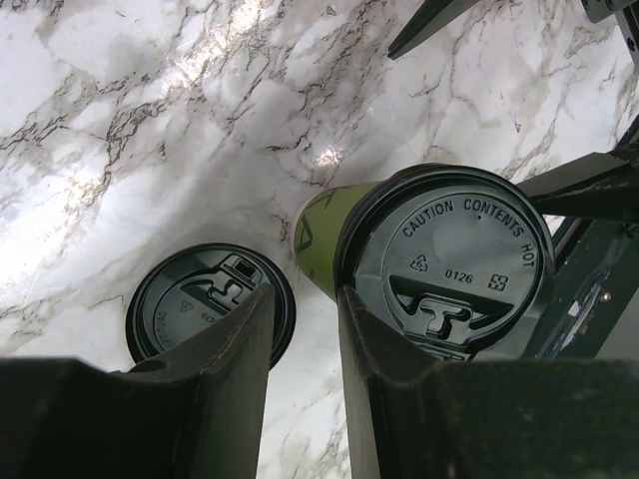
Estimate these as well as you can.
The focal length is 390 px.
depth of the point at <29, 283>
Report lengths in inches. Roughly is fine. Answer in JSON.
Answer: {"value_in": 8}
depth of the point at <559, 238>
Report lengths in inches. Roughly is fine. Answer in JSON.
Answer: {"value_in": 15}
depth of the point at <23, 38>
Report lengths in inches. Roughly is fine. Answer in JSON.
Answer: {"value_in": 7}
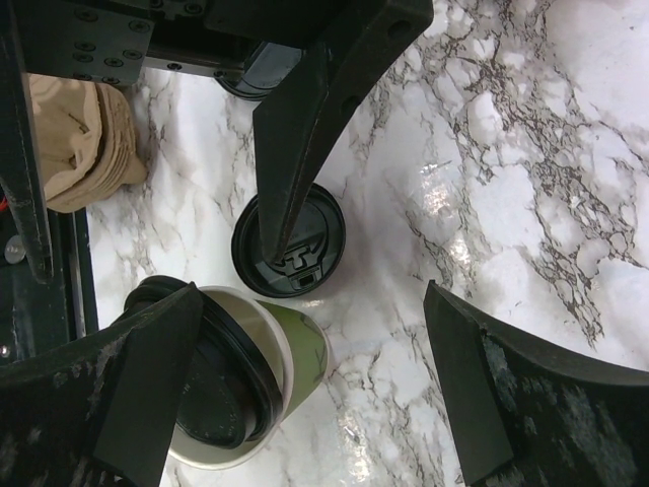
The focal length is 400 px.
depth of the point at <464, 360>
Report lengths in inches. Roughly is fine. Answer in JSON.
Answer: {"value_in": 4}
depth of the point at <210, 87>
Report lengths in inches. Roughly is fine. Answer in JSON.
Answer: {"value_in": 14}
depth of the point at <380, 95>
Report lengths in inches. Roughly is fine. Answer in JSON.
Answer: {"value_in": 12}
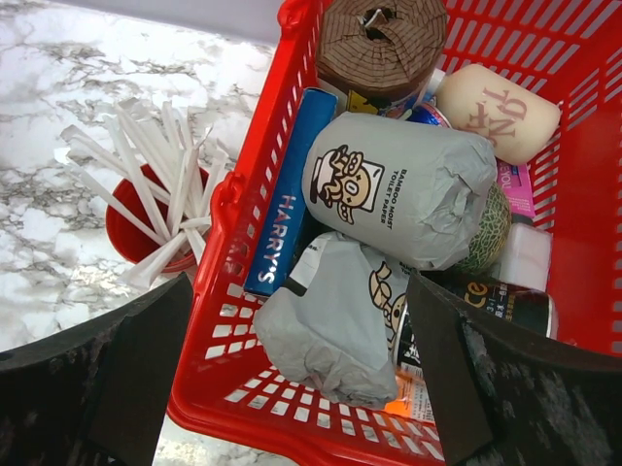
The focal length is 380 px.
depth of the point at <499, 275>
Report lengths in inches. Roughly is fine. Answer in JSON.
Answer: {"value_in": 15}
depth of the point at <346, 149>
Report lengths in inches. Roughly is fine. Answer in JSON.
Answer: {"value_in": 11}
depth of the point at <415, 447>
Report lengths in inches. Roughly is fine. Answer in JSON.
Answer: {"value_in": 10}
